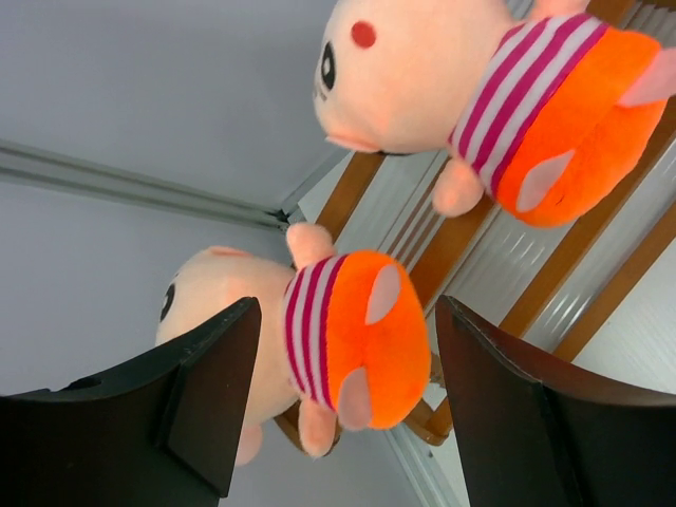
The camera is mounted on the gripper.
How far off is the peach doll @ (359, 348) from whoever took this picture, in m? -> 0.195 meters.
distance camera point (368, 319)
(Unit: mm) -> 193 millimeters.
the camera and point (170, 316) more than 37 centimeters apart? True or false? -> False.
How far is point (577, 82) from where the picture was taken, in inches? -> 6.2 inches.
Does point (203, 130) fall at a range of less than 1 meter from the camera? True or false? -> True.
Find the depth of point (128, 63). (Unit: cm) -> 40.9 centimeters.
